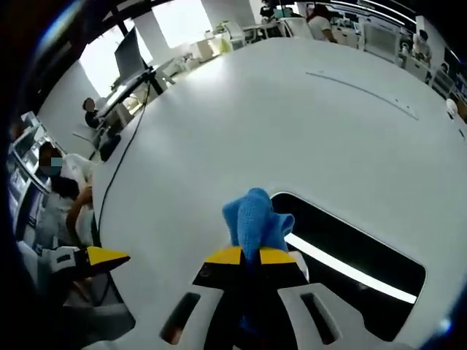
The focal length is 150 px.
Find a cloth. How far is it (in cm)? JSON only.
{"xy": [257, 227], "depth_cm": 10.5}
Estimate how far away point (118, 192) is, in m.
0.235
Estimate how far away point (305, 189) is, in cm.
15.1
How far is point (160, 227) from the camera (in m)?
0.170
